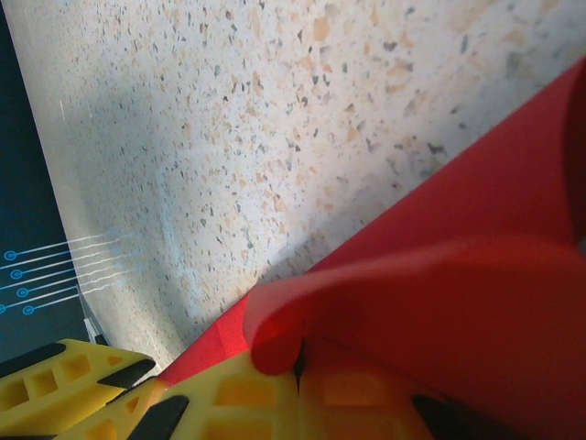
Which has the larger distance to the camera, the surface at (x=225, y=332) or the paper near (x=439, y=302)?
The surface at (x=225, y=332)
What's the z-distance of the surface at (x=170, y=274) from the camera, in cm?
18.1 cm
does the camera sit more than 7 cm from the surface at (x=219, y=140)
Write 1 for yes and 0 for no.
1
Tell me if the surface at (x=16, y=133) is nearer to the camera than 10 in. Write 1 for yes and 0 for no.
0
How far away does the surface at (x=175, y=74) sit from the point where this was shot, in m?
0.121 m
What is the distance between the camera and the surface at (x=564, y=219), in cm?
4.4 cm
